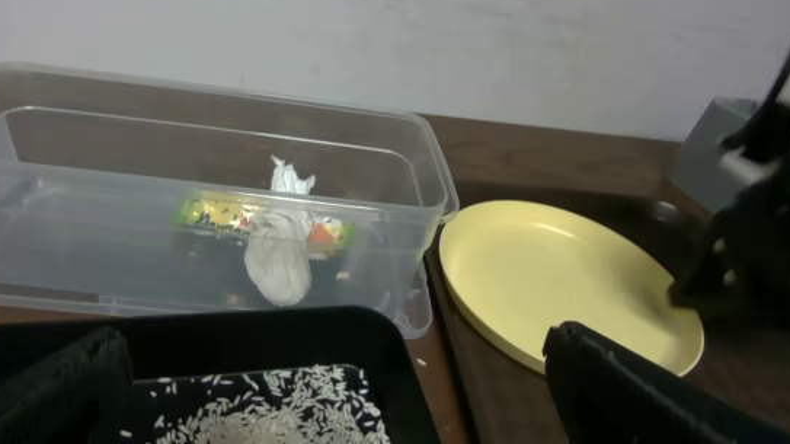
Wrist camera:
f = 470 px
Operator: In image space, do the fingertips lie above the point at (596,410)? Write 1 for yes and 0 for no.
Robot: 1
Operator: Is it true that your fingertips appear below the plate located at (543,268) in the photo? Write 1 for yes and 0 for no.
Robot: 1
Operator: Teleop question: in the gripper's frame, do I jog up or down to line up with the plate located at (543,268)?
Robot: down
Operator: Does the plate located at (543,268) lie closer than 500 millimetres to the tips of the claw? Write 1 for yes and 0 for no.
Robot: 1
